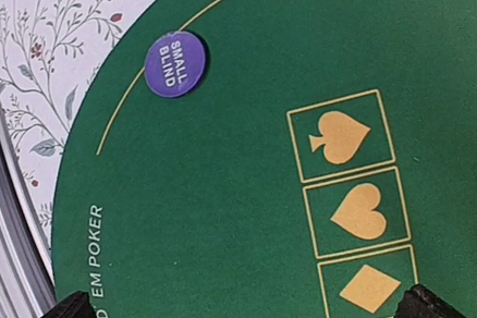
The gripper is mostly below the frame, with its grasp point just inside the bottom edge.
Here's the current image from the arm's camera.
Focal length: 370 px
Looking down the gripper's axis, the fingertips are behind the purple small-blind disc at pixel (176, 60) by 6.9 in.
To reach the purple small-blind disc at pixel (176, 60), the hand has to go left.
